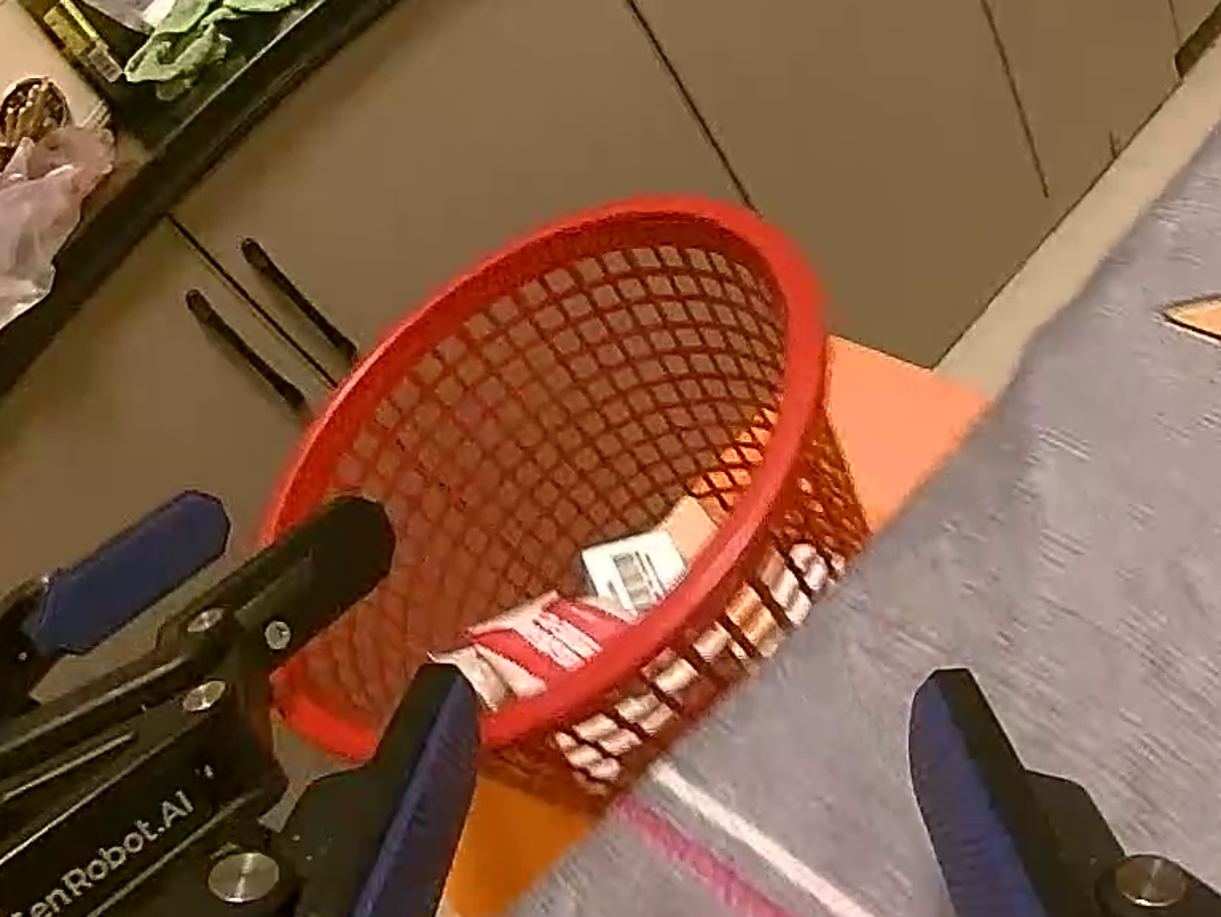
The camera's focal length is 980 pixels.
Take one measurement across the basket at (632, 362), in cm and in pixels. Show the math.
Physical span ≈ 18.7 cm
Edge pixels: (312, 740), (812, 278)
Span in the image = √((812 - 312)² + (740 - 278)²) = 681 px
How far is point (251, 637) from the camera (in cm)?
15.1
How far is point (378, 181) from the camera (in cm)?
71.0
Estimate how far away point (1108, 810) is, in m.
0.153
